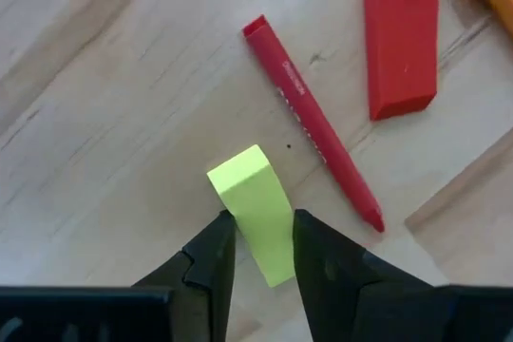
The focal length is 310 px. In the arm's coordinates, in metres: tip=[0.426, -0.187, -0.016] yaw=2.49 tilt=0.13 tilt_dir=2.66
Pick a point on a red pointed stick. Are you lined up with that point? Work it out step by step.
Red pointed stick: pixel (313, 123)
Going straight down, the gripper lands at: (267, 227)
Gap right in the image: about 0.010 m
Gap up in the image: about 0.038 m
Image right, in the arm's axes = (cos(yaw), sin(yaw)) = (cos(2.49), sin(2.49)) = (-0.795, 0.606)
Image up, in the arm's axes = (-sin(yaw), cos(yaw)) = (-0.606, -0.795)
Move = gap right * image right + gap up * image up = 0.010 * (-0.795, 0.606) + 0.038 * (-0.606, -0.795) = (-0.031, -0.024) m
Goal = tip + move = (0.426, -0.187) + (-0.031, -0.024) = (0.395, -0.211) m
Length of the move = sqrt((-0.031)^2 + (-0.024)^2) = 0.039 m
Lined up (within 0.02 m)? 0.039 >= 0.02, so no
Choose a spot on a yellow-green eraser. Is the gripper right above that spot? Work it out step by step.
Yellow-green eraser: pixel (254, 205)
Going straight down, the gripper lands at: (267, 227)
Gap right in the image: about -0.008 m
Gap up in the image: about 0.015 m
Image right, in the arm's axes = (cos(yaw), sin(yaw)) = (cos(2.49), sin(2.49)) = (-0.795, 0.606)
Image up, in the arm's axes = (-sin(yaw), cos(yaw)) = (-0.606, -0.795)
Move = gap right * image right + gap up * image up = -0.008 * (-0.795, 0.606) + 0.015 * (-0.606, -0.795) = (-0.003, -0.017) m
Goal = tip + move = (0.426, -0.187) + (-0.003, -0.017) = (0.423, -0.204) m
Length of the move = sqrt((-0.003)^2 + (-0.017)^2) = 0.017 m
Lined up (within 0.02 m)? 0.017 < 0.02, so yes
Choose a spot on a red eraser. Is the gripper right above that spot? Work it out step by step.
Red eraser: pixel (400, 57)
Going straight down, the gripper lands at: (267, 227)
Gap right in the image: about 0.034 m
Gap up in the image: about 0.056 m
Image right, in the arm's axes = (cos(yaw), sin(yaw)) = (cos(2.49), sin(2.49)) = (-0.795, 0.606)
Image up, in the arm's axes = (-sin(yaw), cos(yaw)) = (-0.606, -0.795)
Move = gap right * image right + gap up * image up = 0.034 * (-0.795, 0.606) + 0.056 * (-0.606, -0.795) = (-0.061, -0.024) m
Goal = tip + move = (0.426, -0.187) + (-0.061, -0.024) = (0.365, -0.211) m
Length of the move = sqrt((-0.061)^2 + (-0.024)^2) = 0.066 m
Lined up (within 0.02 m)? 0.066 >= 0.02, so no
